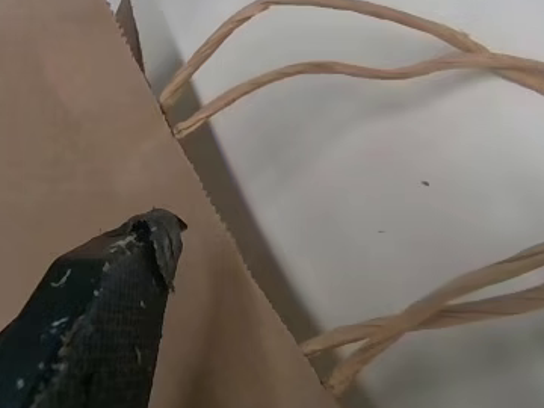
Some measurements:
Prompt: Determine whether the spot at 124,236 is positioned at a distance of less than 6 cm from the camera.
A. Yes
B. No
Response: B

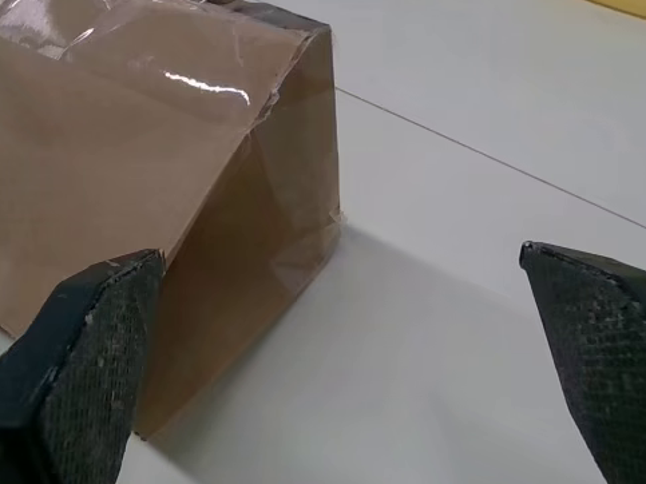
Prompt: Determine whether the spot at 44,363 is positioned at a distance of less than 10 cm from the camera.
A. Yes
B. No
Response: A

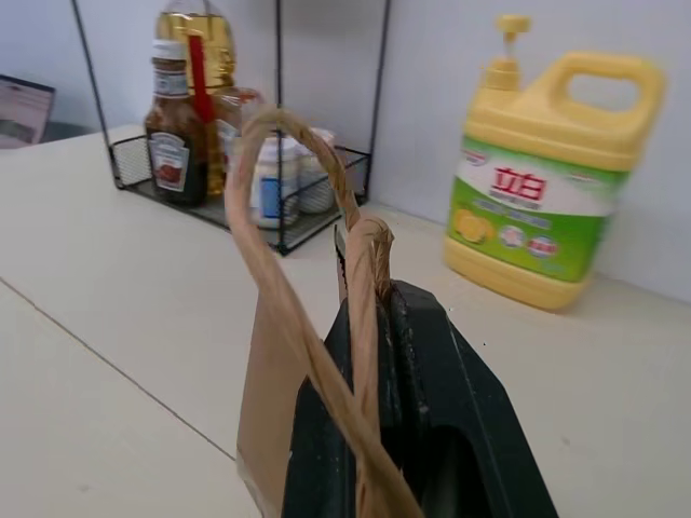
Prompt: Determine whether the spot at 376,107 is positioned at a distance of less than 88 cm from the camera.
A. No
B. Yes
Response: B

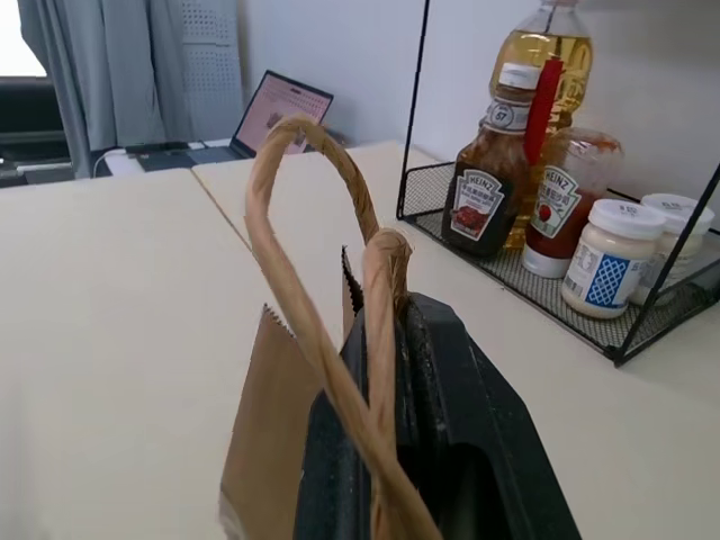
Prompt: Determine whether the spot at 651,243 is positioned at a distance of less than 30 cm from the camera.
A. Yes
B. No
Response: B

